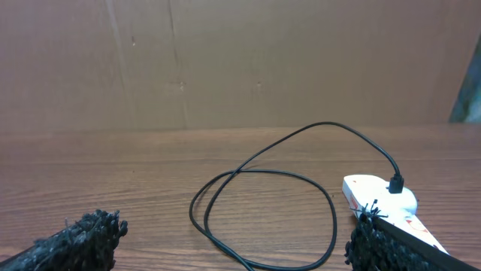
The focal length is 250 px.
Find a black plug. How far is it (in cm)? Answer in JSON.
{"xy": [396, 184], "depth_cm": 28.7}
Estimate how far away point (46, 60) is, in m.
0.60
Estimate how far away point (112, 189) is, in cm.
42.7
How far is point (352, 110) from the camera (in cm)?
60.7
